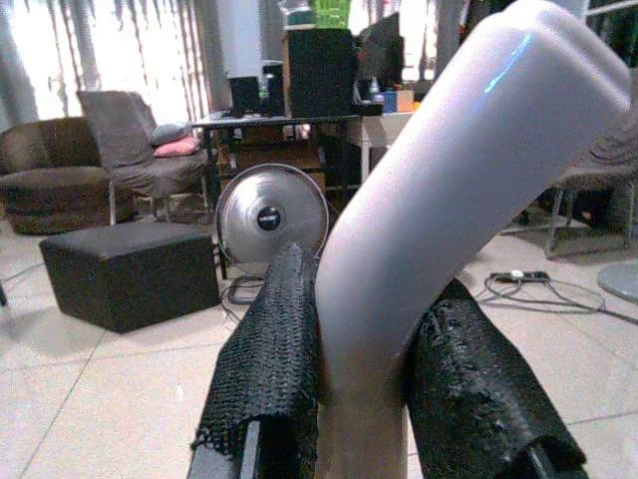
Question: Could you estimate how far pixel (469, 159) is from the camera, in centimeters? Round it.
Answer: 6 centimeters from the camera.

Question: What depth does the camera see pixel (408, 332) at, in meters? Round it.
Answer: Roughly 0.07 meters.

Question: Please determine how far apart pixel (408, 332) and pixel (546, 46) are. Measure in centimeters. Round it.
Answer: My estimate is 5 centimeters.

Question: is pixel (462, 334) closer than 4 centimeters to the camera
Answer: no

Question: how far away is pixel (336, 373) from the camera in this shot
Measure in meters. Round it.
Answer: 0.07 meters from the camera.

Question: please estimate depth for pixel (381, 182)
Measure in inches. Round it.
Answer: Around 3 inches.

